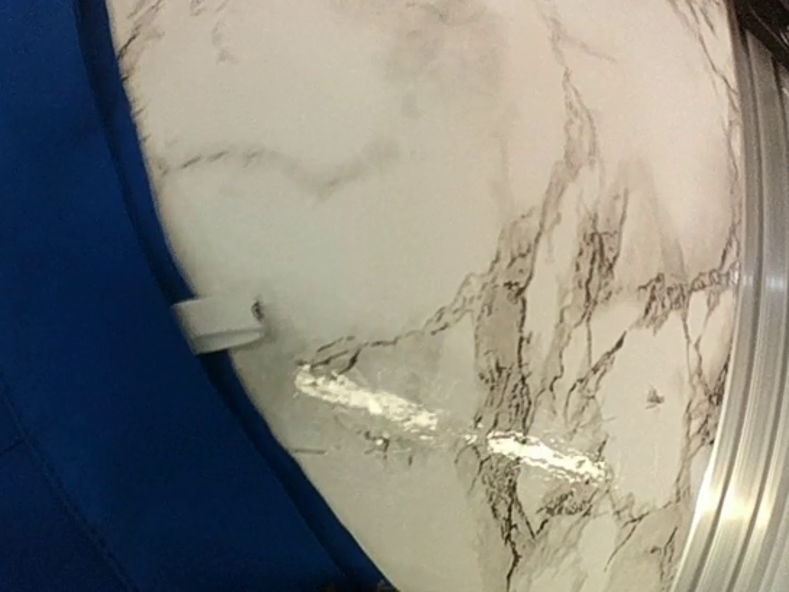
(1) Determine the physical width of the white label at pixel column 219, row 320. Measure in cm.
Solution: 1.1
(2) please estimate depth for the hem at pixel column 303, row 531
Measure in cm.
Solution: 10.0
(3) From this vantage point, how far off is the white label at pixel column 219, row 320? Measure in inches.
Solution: 3.9
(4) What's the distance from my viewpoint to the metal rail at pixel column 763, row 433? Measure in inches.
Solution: 5.4
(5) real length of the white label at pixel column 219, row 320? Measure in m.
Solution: 0.017
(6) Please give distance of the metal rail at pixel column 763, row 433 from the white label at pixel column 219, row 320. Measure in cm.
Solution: 18.9
